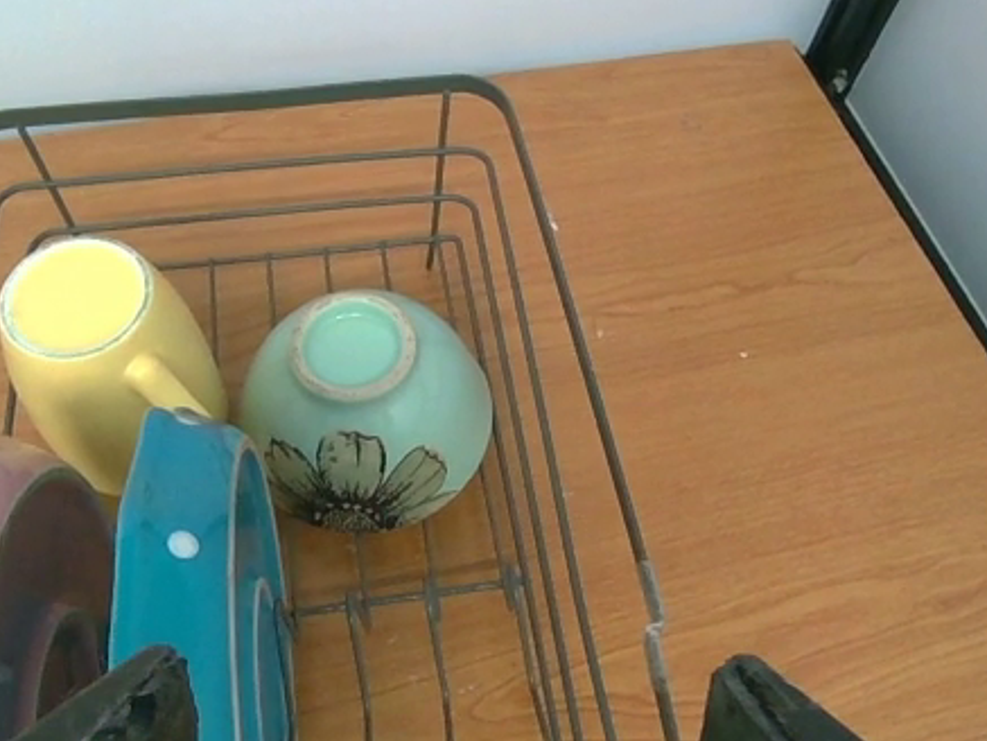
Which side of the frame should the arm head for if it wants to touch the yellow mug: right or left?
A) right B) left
B
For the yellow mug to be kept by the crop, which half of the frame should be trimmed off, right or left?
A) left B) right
B
